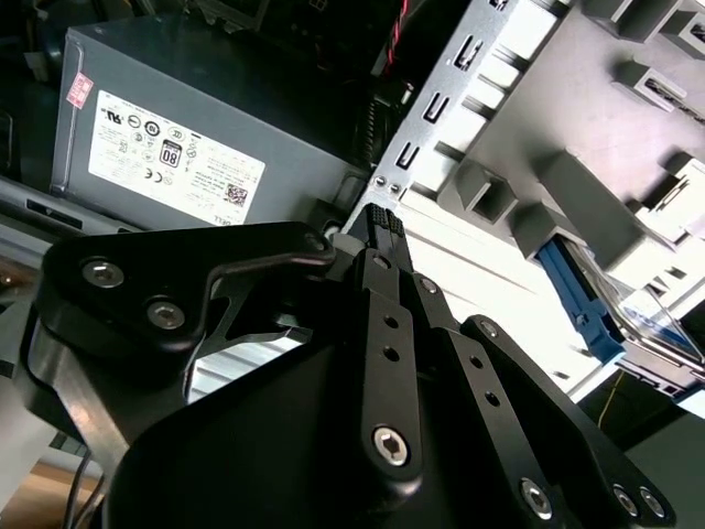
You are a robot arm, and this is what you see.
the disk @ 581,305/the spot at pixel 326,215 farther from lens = disk @ 581,305
